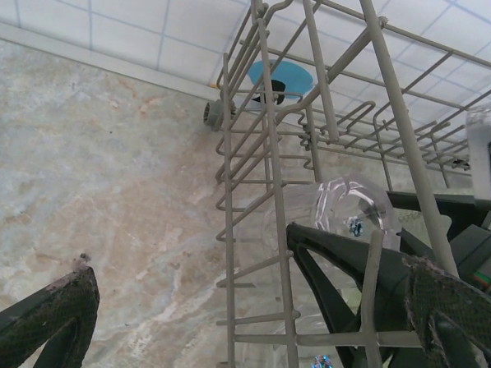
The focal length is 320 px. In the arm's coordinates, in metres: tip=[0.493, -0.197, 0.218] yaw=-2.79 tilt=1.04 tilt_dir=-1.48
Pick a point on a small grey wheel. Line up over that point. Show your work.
Small grey wheel: pixel (212, 117)
Where the gripper would land: (150, 326)
Error right in the image ~ 0.032 m
Error up in the image ~ 0.204 m
Image right, in the arm's axes = (cos(yaw), sin(yaw)) = (cos(-2.79), sin(-2.79)) = (-0.939, -0.344)
Image up, in the arm's axes = (-sin(yaw), cos(yaw)) = (0.344, -0.939)
Move = error right * image right + error up * image up = 0.032 * (-0.939, -0.344) + 0.204 * (0.344, -0.939) = (0.040, -0.203) m
Target = tip + move = (0.493, -0.197) + (0.040, -0.203) = (0.533, -0.400) m
Length of the move = sqrt(0.040**2 + (-0.203)**2) = 0.207 m
Lined up before moving (within 0.02 m)? 0.207 >= 0.02, so no
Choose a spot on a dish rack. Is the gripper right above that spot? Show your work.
Dish rack: pixel (362, 133)
Where the gripper would land: (150, 326)
Error right in the image ~ 0.257 m
Error up in the image ~ 0.252 m
Image right, in the arm's axes = (cos(yaw), sin(yaw)) = (cos(-2.79), sin(-2.79)) = (-0.939, -0.344)
Image up, in the arm's axes = (-sin(yaw), cos(yaw)) = (0.344, -0.939)
Move = error right * image right + error up * image up = 0.257 * (-0.939, -0.344) + 0.252 * (0.344, -0.939) = (-0.155, -0.325) m
Target = tip + move = (0.493, -0.197) + (-0.155, -0.325) = (0.338, -0.522) m
Length of the move = sqrt((-0.155)**2 + (-0.325)**2) = 0.360 m
Lined up (within 0.02 m)? 0.360 >= 0.02, so no
